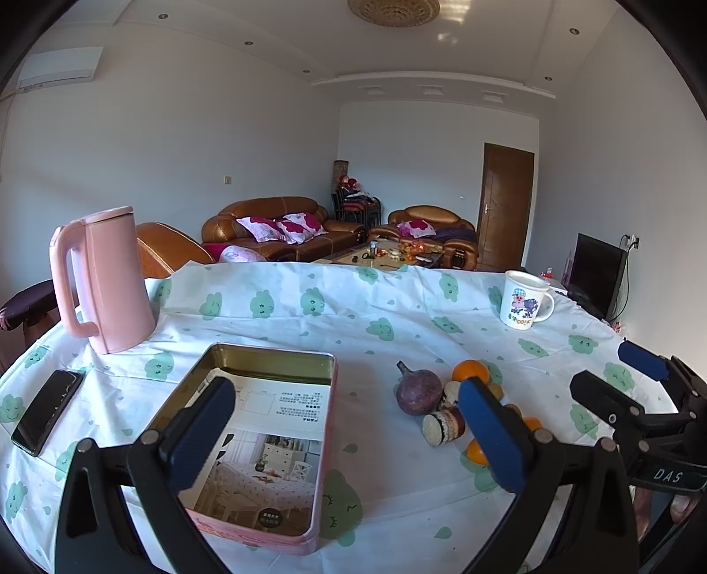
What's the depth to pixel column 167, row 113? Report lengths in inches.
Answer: 64.8 inches
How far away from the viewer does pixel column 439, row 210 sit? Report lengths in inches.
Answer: 151.5 inches
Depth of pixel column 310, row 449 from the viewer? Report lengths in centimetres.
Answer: 21.9 centimetres
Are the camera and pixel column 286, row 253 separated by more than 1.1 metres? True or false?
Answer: true
